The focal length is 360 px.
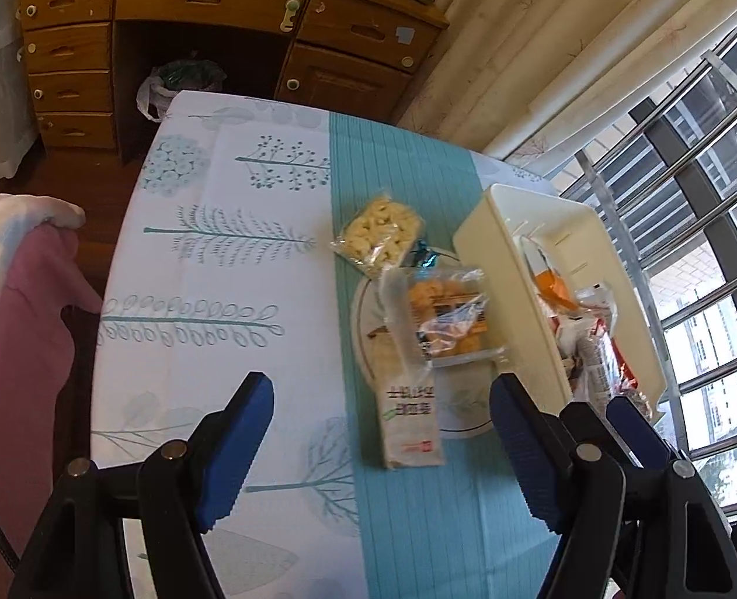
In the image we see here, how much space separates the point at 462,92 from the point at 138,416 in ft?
2.59

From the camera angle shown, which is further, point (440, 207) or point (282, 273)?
point (440, 207)

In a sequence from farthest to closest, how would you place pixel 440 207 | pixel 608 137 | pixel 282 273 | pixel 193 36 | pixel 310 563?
1. pixel 193 36
2. pixel 608 137
3. pixel 440 207
4. pixel 282 273
5. pixel 310 563

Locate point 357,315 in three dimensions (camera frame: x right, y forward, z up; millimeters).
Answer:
(-10, 328, -15)

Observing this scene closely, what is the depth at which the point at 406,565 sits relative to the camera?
0.24 m

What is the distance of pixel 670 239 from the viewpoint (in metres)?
0.46

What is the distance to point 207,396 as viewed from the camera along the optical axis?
24.8 centimetres

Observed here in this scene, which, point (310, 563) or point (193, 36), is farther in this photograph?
point (193, 36)

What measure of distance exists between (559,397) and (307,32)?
90.2 cm

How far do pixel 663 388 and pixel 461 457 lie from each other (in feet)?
1.06

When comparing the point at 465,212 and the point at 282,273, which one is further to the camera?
the point at 465,212

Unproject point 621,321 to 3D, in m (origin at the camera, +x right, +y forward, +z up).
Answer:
(0.362, 0.425, -0.035)

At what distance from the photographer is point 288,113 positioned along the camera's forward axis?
1.344 ft

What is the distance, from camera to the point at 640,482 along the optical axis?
63mm

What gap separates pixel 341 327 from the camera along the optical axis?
0.32 m

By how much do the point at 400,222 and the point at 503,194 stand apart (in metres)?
0.13

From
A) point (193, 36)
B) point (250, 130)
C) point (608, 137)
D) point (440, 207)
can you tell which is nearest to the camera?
point (250, 130)

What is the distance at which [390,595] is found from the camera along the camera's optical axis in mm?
225

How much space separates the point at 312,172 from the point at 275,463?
0.979 feet

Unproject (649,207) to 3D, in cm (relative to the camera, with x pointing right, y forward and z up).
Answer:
(53.0, 51.0, 16.8)

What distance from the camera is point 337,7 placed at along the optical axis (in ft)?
2.08

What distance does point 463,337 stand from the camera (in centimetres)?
30.3

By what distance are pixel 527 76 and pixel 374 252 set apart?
0.39 m
